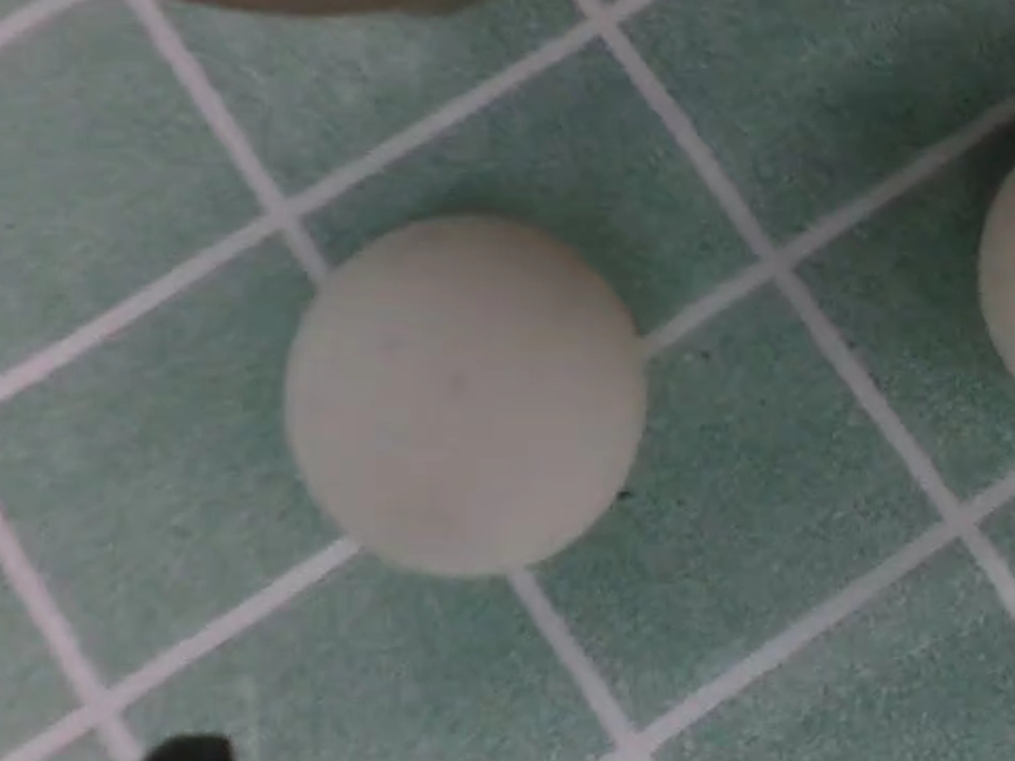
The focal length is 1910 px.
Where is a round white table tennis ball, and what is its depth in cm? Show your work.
Location: (463, 355)
Edge pixels: (287, 396), (645, 396)
Apparent size = 645 - 287 = 358 px
True size: about 3.9 cm
Distance = focal length * true size / apparent size = 1910 * 3.9 / 358 = 20.8 cm
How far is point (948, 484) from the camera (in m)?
0.23
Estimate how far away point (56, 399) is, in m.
0.23
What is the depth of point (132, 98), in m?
0.24
